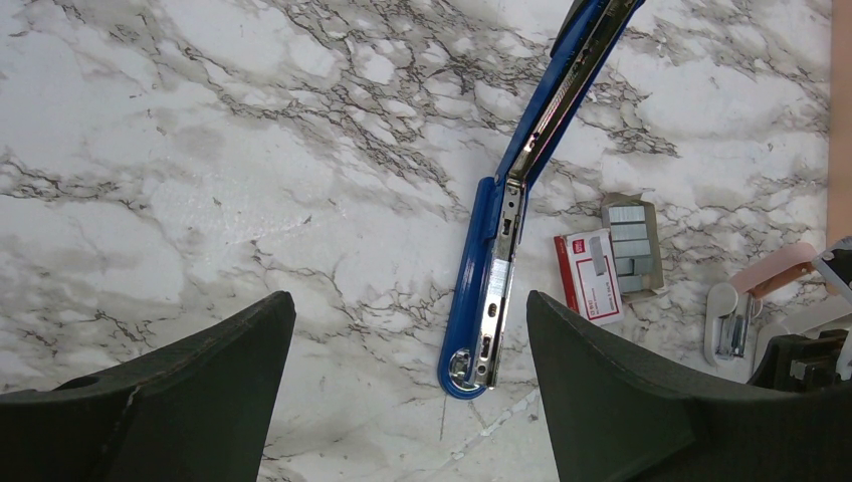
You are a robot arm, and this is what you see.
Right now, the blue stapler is 14.4 cm from the gripper tips.
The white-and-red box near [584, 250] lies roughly 20.1 cm from the fingertips.
